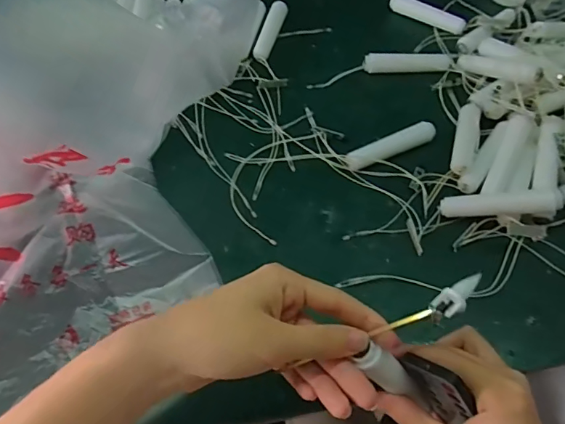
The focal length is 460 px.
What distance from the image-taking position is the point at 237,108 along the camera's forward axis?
1.537 feet

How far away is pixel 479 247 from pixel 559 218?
8.1 cm

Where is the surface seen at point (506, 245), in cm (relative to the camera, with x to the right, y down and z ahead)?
(18.1, 2.7, 37.3)

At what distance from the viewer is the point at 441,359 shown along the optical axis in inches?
10.75

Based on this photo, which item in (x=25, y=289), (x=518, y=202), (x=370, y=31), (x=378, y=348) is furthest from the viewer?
(x=370, y=31)

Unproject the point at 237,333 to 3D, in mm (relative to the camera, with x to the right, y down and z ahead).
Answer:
(-23, 62, 235)

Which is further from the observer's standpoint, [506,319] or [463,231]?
[463,231]

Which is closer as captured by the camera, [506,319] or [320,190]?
[506,319]

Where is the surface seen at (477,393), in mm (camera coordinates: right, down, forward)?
(109, 102, 259)

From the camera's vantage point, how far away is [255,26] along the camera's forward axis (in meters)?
0.52

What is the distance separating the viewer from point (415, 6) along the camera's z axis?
0.54 metres

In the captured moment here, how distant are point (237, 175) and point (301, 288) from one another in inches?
7.37

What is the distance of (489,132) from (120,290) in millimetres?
358

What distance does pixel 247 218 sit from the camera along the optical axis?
0.40m

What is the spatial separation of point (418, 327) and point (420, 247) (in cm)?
6.5

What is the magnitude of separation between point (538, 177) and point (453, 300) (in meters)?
0.20

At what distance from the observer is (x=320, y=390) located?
26.1cm

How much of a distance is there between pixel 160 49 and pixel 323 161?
0.558 feet

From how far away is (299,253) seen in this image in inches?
15.03

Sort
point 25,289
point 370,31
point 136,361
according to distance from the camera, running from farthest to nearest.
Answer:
point 370,31 > point 25,289 > point 136,361

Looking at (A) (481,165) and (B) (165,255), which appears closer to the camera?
(B) (165,255)

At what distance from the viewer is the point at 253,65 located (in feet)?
1.65

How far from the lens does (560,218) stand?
15.51 inches
